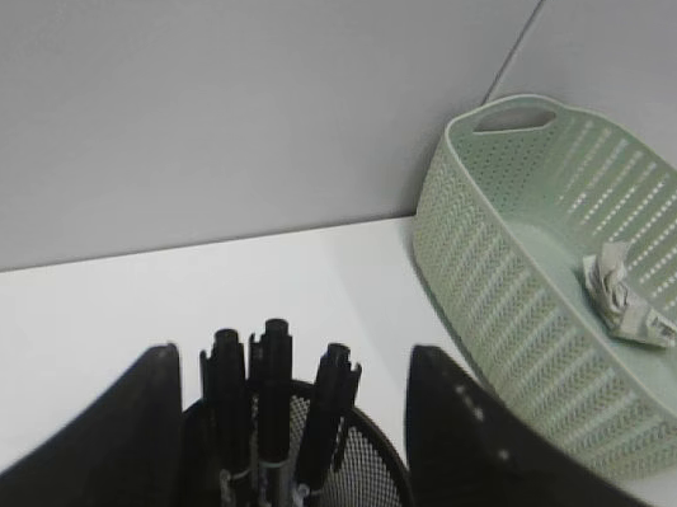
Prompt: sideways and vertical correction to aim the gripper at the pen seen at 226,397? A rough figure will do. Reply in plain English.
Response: For the TCP to aim directly at the pen seen at 226,397, the required in-plane correction is 0.02 meters left and 0.05 meters down.

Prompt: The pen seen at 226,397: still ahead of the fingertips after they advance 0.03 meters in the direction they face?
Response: yes

